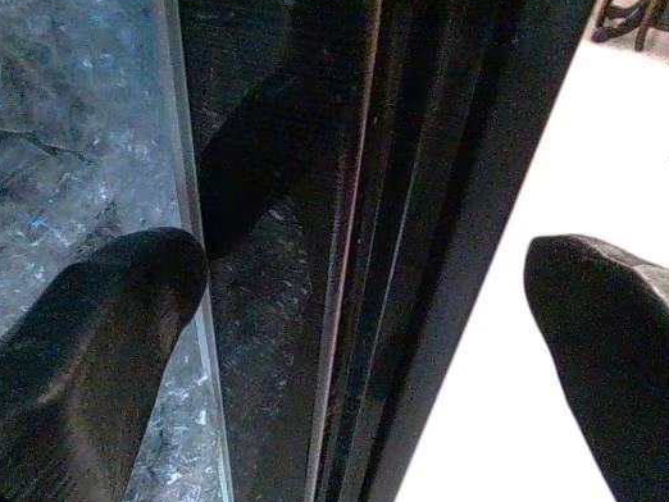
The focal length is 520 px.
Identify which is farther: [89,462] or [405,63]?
[405,63]

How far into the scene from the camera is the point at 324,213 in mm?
97

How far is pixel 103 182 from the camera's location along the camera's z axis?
96mm

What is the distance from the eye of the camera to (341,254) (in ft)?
0.351

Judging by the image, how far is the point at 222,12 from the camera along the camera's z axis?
0.253 feet

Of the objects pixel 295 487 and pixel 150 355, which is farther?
pixel 295 487

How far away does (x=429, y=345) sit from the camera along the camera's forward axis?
0.444 ft

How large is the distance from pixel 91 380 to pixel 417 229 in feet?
0.235

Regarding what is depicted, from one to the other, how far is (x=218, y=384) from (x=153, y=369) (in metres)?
0.060

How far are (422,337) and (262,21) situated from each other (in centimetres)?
8.6

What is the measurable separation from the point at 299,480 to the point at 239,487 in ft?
0.068

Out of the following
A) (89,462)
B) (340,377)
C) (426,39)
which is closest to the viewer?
(89,462)

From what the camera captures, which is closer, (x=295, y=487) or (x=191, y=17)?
(x=191, y=17)

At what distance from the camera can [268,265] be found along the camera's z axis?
0.350ft

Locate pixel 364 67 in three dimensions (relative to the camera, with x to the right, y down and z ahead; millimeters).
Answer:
(5, -28, 79)

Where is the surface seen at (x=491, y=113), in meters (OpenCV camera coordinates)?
(0.029, -0.025, 0.095)

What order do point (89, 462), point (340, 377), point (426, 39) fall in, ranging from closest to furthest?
point (89, 462)
point (426, 39)
point (340, 377)

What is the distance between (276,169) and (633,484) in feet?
0.233

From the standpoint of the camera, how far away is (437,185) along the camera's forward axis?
10.4 cm

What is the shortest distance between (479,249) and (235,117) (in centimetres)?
5.9

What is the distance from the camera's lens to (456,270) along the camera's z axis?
116mm

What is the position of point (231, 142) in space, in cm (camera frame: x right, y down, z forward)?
(-1.8, -1.9, 9.0)

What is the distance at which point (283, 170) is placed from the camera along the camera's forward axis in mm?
90
